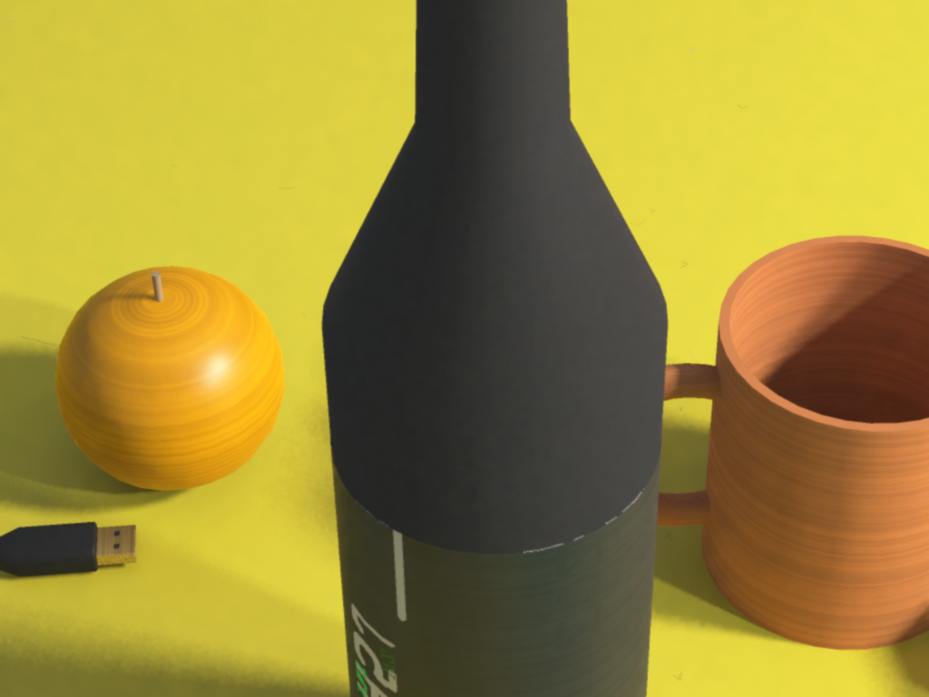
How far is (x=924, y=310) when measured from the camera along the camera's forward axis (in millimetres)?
672

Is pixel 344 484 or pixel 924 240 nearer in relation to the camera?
pixel 344 484

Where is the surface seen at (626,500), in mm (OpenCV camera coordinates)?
(36, 34, 502)

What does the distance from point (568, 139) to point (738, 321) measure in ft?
0.691

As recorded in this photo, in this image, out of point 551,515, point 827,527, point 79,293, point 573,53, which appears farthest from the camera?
point 573,53

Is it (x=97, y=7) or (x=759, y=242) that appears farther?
(x=97, y=7)

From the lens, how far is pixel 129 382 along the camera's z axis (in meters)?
0.675

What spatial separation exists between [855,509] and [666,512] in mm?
68

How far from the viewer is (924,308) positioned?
2.201 feet

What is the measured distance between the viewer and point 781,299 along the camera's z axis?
67.2 centimetres

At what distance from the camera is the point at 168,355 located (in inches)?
26.61

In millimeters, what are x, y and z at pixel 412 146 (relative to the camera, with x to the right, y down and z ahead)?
(-11, -41, 463)

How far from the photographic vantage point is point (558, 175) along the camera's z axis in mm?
457

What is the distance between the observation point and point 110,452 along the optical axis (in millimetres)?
687

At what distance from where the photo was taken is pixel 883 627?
0.661m

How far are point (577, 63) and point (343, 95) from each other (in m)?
0.093

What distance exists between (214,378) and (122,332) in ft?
0.101
